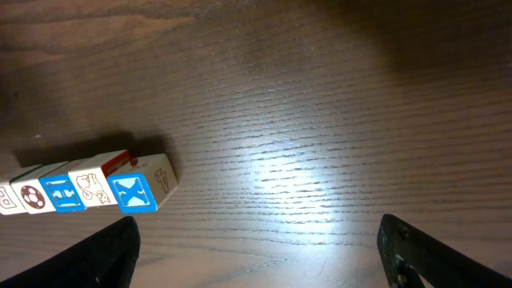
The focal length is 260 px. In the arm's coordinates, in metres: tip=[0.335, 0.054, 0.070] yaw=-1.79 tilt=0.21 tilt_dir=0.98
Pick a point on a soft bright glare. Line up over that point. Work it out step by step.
Soft bright glare: at (296, 173)
Spot straight below the gripper: (279, 154)
Offset right in the image: about 0.012 m
Offset up in the image: about -0.013 m
Image right, in the arm's axes = (cos(yaw), sin(yaw)) = (cos(-1.79), sin(-1.79)) = (-0.217, -0.976)
Image up, in the arm's axes = (-sin(yaw), cos(yaw)) = (0.976, -0.217)
Move = offset right * image right + offset up * image up = 0.012 * (-0.217, -0.976) + (-0.013) * (0.976, -0.217) = (-0.015, -0.009) m
Goal = tip + move = (0.335, 0.054) + (-0.015, -0.009) = (0.320, 0.045) m
Length of the move = sqrt((-0.015)^2 + (-0.009)^2) = 0.017 m
Already lined up (within 0.02 m)? 0.017 < 0.02, so yes
